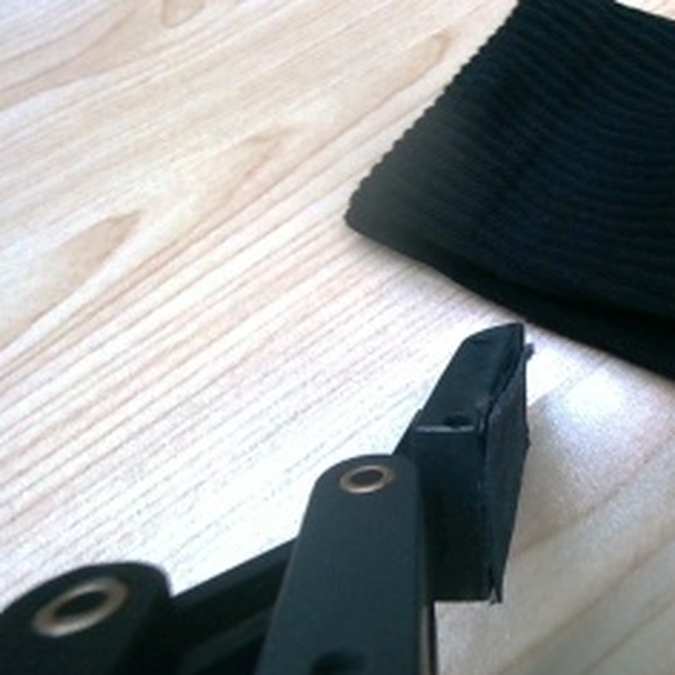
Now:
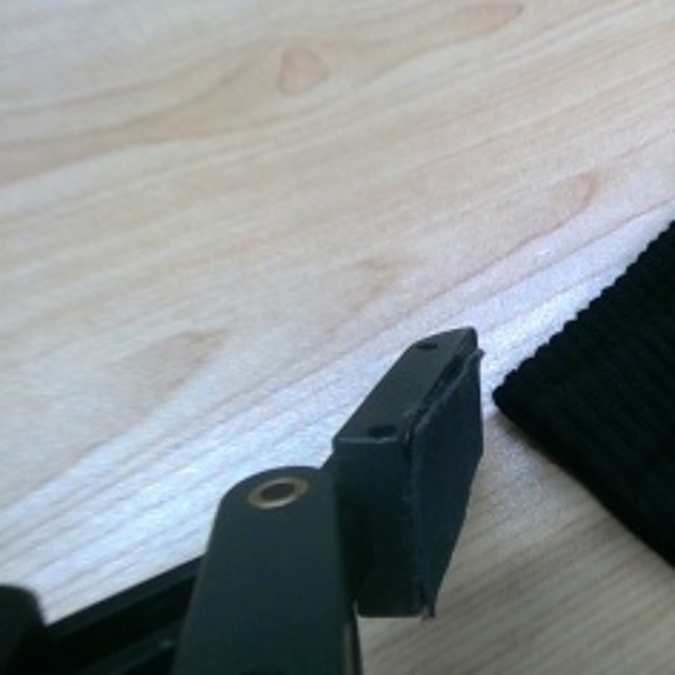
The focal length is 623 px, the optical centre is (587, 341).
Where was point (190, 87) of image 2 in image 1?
[86, 38]
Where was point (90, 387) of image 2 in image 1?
[32, 273]
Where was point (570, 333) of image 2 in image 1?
[431, 150]
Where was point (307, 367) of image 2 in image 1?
[211, 224]
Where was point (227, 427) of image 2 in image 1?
[149, 281]
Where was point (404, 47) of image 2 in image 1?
out of view
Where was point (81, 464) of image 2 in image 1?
[32, 329]
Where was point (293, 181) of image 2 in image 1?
[184, 91]
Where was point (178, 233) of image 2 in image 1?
[91, 148]
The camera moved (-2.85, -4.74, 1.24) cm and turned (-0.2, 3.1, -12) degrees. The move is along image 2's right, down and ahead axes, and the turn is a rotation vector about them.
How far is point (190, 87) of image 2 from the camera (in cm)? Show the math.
Same point in image 1: (86, 38)
Lens distortion: small
With the camera's turn undone = (86, 38) rotated by (0.2, -3.1, 12) degrees = (106, -84)
Disparity in y = -84 - 87 = -171 px
Pixels from centre = -84 - 341 = -425 px
Depth = (focal length · move down - pixels from centre · move ahead) / disparity = (623 · (-4.74) - (-425) · 1.24) / (-171) = (-2953.02 - (-527)) / (-171) = -2426.02 / (-171) = 14.2 cm
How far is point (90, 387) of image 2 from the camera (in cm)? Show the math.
Same point in image 1: (32, 273)
Lens distortion: small
With the camera's turn undone = (32, 273) rotated by (0.2, -3.1, 12) degrees = (-3, 144)
Disparity in y = 144 - 387 = -243 px
Pixels from centre = 144 - 341 = -197 px
Depth = (focal length · move down - pixels from centre · move ahead) / disparity = (623 · (-4.74) - (-197) · 1.24) / (-243) = (-2953.02 - (-244.28)) / (-243) = -2708.74 / (-243) = 11.1 cm
